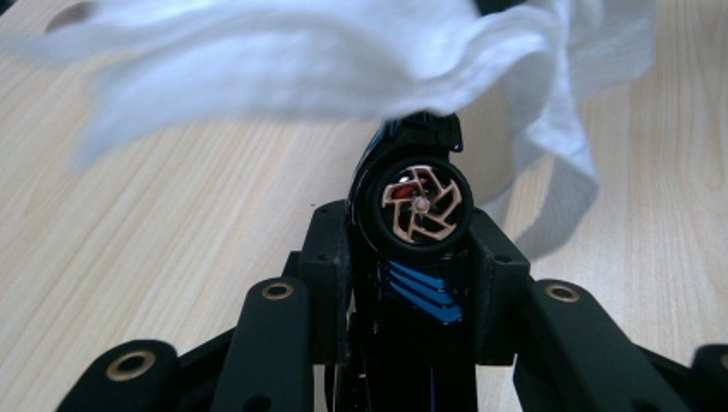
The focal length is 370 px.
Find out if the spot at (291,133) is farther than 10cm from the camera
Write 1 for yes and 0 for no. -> 1
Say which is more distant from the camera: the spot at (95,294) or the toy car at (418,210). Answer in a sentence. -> The spot at (95,294) is the more distant one.
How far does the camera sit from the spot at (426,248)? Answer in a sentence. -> The depth is 9.1cm.
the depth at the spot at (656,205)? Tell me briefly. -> Somewhere near 16.9cm.
